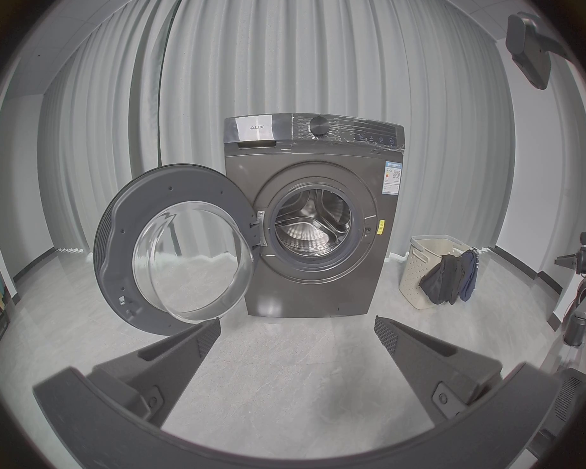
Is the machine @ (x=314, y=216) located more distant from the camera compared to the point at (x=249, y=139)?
yes
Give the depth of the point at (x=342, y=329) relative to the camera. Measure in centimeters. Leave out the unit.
68.2
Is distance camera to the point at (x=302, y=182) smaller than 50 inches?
yes
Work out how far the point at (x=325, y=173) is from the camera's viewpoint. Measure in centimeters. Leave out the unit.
50.0
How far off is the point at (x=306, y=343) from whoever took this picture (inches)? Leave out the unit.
24.5
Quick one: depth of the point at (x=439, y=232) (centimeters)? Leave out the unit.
117.6
